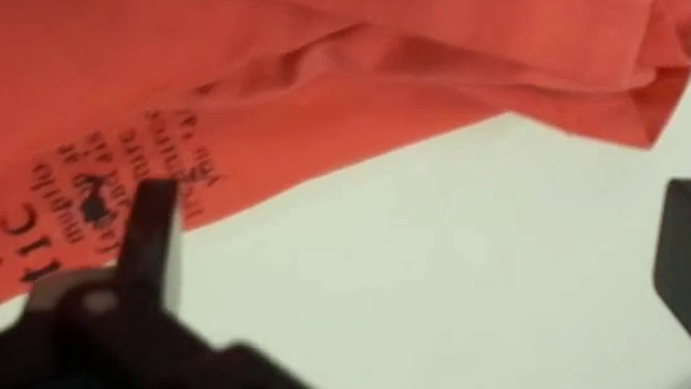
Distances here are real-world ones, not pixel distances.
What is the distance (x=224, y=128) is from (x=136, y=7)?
55 mm

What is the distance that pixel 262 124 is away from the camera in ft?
0.870

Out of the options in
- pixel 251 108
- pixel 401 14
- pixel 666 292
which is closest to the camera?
pixel 666 292

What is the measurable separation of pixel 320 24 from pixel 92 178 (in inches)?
3.22

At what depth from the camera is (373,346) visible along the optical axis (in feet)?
1.044

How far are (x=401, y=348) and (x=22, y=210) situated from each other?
133 mm

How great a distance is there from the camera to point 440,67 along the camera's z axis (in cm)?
24.6

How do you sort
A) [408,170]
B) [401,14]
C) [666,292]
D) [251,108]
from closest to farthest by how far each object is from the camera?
1. [666,292]
2. [401,14]
3. [251,108]
4. [408,170]

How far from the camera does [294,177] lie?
27.7cm

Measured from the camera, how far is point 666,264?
0.558 ft

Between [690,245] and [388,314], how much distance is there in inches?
6.35

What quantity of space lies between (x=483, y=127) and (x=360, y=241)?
51mm

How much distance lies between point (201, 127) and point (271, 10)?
51mm

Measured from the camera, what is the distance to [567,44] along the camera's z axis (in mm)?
246

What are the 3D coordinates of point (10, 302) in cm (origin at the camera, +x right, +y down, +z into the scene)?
(-10.0, 3.3, 27.6)

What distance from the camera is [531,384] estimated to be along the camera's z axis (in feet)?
1.122

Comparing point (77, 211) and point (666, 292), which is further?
point (77, 211)

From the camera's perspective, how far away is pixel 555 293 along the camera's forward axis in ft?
1.069

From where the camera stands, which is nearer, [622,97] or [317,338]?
[622,97]

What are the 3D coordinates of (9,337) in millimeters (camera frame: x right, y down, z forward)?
(-42, 18, 116)

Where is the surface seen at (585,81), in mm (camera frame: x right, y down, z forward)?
(61, -30, 248)

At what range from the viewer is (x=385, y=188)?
0.956 ft
